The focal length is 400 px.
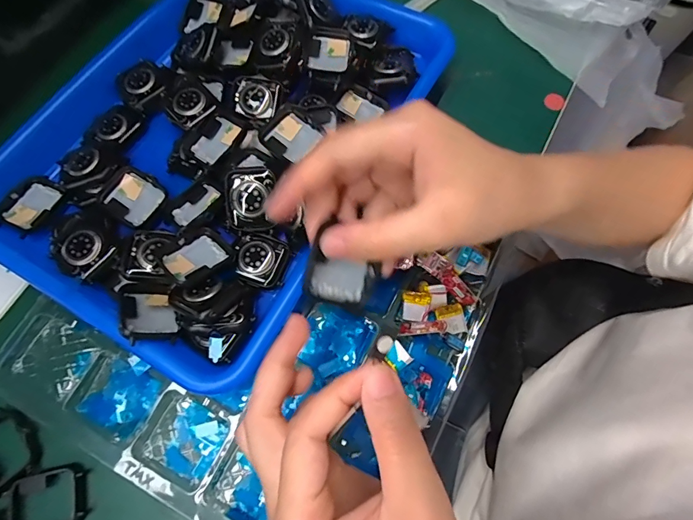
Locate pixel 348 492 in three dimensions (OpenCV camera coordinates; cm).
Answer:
(0.1, 11.4, 19.9)

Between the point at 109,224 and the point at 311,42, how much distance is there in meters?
0.203

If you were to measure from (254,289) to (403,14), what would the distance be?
253mm

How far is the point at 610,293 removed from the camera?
37.1cm

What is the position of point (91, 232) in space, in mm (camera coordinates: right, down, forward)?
(-169, -18, 269)

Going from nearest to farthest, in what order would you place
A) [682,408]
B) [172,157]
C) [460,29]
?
[682,408], [172,157], [460,29]

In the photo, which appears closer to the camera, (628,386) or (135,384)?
(628,386)

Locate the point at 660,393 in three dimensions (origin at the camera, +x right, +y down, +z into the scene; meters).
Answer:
(0.168, 0.071, 0.216)

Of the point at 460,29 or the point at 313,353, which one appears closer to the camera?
the point at 313,353

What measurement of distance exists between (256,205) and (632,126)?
72.9 centimetres

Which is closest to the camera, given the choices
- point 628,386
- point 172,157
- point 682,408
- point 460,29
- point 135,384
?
point 682,408

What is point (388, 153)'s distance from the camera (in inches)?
7.22

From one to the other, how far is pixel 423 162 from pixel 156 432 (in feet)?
0.773

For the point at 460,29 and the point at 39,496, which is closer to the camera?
the point at 39,496

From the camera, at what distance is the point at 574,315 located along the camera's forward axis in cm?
36.6

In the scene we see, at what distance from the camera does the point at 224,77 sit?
31.9 centimetres

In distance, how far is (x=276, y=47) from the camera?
31.1 cm

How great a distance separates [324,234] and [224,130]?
6.12 inches

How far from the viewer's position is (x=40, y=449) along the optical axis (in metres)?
0.259

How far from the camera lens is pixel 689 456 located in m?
0.187

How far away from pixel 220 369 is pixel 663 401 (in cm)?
24.4

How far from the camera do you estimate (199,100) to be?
1.003 ft

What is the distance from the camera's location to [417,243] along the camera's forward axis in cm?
18.7
